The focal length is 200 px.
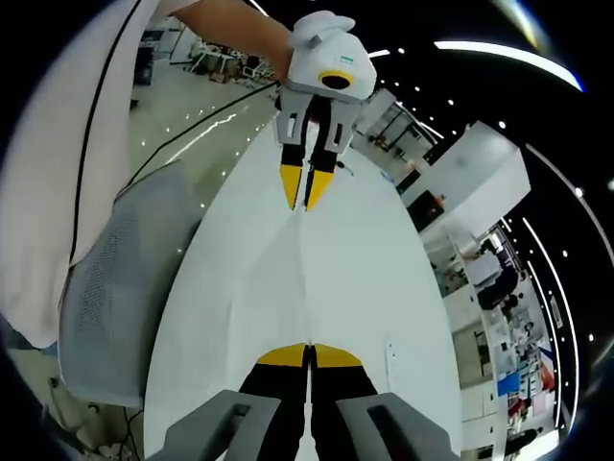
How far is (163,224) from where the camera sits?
1.042ft

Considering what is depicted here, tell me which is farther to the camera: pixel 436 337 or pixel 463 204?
pixel 463 204

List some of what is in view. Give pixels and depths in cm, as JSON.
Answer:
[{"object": "table", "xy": [384, 288], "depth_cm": 67.7}, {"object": "bag", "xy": [307, 279], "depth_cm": 51.4}]

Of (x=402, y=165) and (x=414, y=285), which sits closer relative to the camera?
(x=414, y=285)

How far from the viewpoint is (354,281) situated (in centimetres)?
60.9

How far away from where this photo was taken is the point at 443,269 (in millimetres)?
2912

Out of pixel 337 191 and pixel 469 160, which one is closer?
pixel 337 191

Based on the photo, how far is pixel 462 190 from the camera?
81.71 inches

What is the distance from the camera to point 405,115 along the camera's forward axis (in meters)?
4.722

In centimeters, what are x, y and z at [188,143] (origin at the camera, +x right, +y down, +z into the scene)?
(-153.1, -132.1, 200.9)

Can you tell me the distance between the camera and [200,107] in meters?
2.578

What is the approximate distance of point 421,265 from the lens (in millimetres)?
1001

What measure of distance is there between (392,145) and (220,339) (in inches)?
268.49

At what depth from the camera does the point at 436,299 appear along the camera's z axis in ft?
2.924

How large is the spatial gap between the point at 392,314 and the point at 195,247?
62.4 cm

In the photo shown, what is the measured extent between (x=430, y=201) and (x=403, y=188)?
1000mm

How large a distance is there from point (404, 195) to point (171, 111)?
4115mm

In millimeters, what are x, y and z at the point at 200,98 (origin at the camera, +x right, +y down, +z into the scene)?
(-2101, -2909, 2747)
